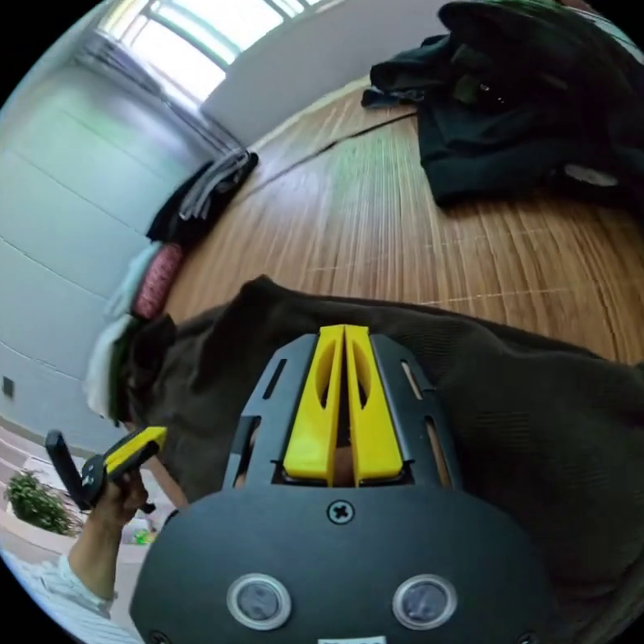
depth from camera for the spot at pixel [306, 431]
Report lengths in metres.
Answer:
About 0.068 metres.
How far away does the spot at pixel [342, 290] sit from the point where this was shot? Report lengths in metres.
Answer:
About 0.230 metres.
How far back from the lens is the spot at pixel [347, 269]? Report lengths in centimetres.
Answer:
About 23.8 centimetres.
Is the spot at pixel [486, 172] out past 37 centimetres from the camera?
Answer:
No.
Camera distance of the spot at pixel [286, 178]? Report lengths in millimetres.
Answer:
About 478 millimetres.
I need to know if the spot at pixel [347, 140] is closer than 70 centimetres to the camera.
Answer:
Yes.
